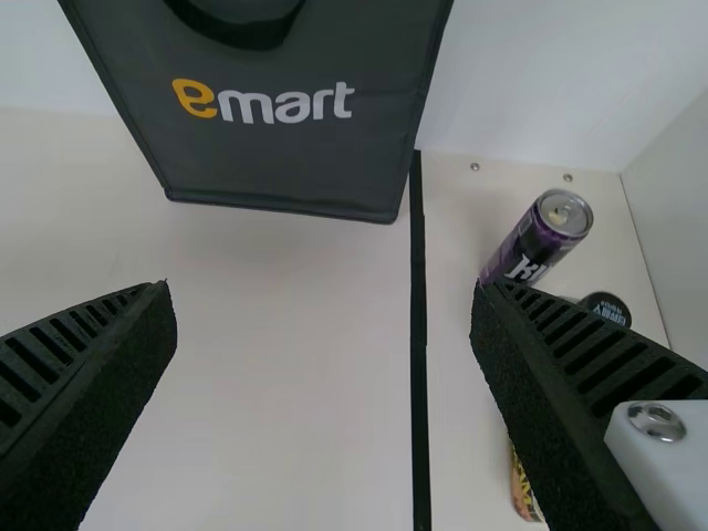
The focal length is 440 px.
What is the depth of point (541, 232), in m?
0.41
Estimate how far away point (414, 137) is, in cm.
42.9
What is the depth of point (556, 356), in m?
0.09
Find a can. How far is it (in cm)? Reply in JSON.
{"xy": [559, 220], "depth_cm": 40.5}
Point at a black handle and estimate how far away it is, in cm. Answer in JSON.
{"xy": [259, 33], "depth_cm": 30.3}
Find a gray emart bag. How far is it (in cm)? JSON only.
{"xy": [257, 104], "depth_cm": 36.8}
